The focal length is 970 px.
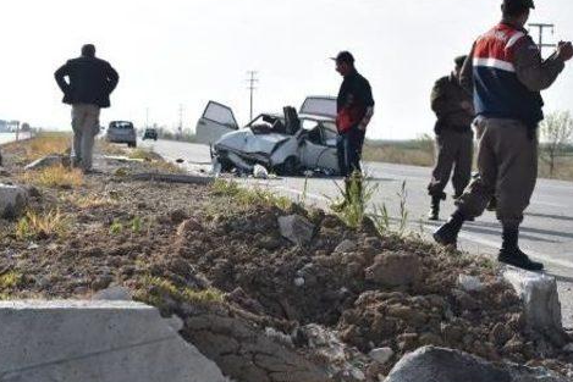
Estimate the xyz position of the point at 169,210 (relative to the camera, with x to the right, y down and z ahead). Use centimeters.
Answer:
(-81, 13, 665)

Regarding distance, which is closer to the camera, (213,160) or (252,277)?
(252,277)

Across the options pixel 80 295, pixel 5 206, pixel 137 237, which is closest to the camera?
pixel 80 295

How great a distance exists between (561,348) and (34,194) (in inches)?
180

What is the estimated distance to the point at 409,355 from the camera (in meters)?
3.92

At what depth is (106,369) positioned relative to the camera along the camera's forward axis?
3592 mm

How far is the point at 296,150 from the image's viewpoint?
1932cm

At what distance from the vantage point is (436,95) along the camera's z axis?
387 inches

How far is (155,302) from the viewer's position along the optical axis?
388cm

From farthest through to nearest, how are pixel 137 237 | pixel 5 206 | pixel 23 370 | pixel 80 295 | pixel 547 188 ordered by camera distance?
pixel 547 188
pixel 5 206
pixel 137 237
pixel 80 295
pixel 23 370

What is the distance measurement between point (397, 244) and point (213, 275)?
3.68ft

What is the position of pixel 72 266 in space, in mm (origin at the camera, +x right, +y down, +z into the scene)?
(-1024, 363, 4624)

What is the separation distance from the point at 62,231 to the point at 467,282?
2335 millimetres

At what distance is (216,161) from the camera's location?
19.6 m

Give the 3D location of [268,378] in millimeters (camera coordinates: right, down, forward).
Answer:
(-75, 767, 3945)

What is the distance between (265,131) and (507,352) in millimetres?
15415

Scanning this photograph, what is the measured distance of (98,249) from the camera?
16.2 feet

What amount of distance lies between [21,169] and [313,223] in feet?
34.3

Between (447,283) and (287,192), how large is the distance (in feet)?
27.8

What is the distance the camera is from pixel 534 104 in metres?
5.88

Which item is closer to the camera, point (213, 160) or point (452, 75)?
point (452, 75)

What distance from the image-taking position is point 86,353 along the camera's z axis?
3572mm

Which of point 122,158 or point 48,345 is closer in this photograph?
point 48,345
